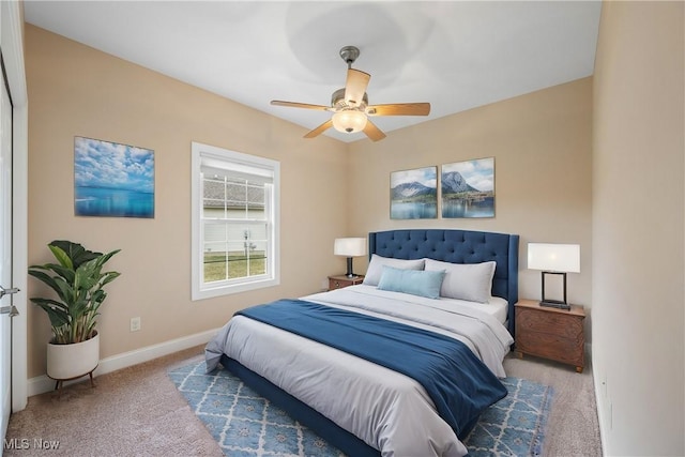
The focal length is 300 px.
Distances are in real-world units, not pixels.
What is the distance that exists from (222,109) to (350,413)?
3302mm

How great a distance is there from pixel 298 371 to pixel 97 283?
1.81 meters

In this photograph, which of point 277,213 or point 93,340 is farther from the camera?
point 277,213

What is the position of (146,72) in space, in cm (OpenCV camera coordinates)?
(-187, -149, 290)

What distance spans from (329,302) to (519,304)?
6.17ft

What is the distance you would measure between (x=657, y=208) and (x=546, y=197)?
273cm

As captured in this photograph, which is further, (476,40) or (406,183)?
(406,183)

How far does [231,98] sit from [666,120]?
3672 millimetres

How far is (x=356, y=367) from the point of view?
1.71 m

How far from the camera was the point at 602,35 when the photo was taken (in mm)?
2121

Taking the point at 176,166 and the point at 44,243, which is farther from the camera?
the point at 176,166

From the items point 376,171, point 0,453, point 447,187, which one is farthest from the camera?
point 376,171

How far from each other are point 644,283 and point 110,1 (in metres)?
3.25

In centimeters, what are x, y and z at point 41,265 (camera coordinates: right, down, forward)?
(-228, 28, 230)

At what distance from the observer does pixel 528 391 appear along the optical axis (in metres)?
2.37

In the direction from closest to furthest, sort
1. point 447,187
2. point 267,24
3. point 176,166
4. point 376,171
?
point 267,24, point 176,166, point 447,187, point 376,171

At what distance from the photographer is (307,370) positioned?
73.5 inches

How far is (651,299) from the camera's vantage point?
871mm

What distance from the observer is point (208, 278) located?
3525 mm

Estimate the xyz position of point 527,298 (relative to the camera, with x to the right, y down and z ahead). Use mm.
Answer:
(1996, 752, 3287)

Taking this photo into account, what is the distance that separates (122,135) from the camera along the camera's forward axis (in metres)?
2.76

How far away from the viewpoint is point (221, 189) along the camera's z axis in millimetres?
3637

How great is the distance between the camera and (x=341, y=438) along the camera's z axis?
170cm
